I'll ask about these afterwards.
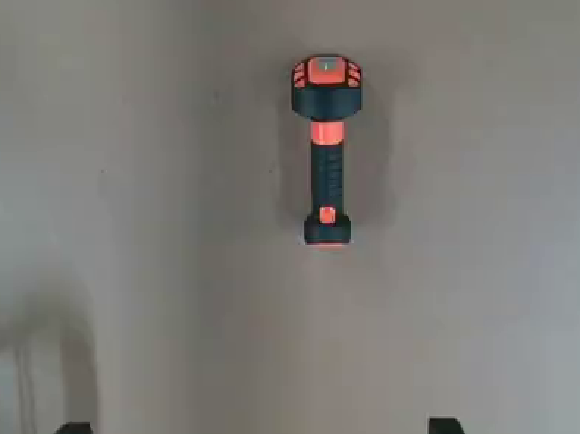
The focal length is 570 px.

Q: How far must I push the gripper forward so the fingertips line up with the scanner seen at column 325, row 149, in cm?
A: 40.5 cm.
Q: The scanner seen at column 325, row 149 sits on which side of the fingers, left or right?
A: Right.
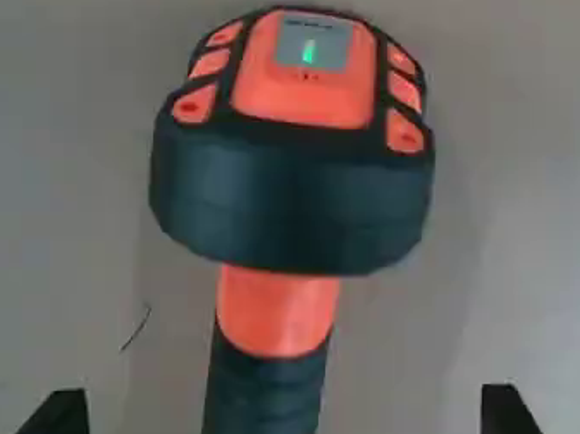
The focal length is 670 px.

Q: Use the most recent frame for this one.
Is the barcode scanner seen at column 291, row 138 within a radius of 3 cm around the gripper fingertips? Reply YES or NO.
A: NO.
